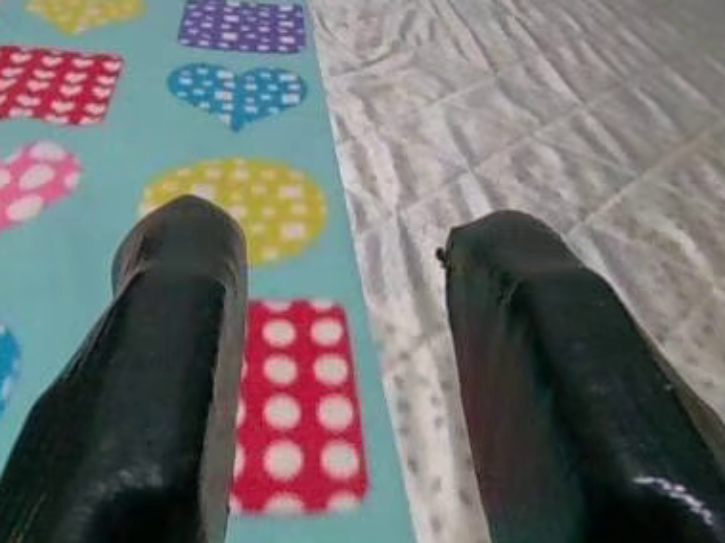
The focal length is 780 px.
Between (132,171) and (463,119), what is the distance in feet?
1.00

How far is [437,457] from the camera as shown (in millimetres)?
407

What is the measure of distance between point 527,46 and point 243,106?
1.190ft

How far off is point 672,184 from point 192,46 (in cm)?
46.2

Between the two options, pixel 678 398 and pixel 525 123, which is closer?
pixel 678 398

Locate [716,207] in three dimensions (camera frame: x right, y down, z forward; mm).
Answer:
(282, -53, 645)

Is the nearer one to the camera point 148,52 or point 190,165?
point 190,165

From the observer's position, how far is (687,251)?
0.59 metres

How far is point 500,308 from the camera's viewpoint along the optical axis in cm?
8.2

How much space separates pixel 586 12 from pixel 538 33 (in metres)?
0.12

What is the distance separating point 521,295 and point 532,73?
0.78 metres

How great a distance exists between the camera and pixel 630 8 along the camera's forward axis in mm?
1019

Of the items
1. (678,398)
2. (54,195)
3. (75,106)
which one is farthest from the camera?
(75,106)

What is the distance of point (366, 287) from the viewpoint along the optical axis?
1.646ft

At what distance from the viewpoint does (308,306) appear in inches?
18.80

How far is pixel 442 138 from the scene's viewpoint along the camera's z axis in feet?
2.21

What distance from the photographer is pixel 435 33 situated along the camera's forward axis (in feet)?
2.83

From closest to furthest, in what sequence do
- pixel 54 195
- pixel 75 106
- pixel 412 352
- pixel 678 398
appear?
pixel 678 398 < pixel 412 352 < pixel 54 195 < pixel 75 106

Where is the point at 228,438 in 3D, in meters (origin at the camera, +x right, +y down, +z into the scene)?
(-0.013, 0.016, 0.075)

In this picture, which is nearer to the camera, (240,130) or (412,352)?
(412,352)

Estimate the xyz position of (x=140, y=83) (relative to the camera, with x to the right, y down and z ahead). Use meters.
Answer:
(-0.201, -0.171, 0.677)

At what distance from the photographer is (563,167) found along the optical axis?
66.4 centimetres

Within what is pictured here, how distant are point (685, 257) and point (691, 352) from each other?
0.10 m
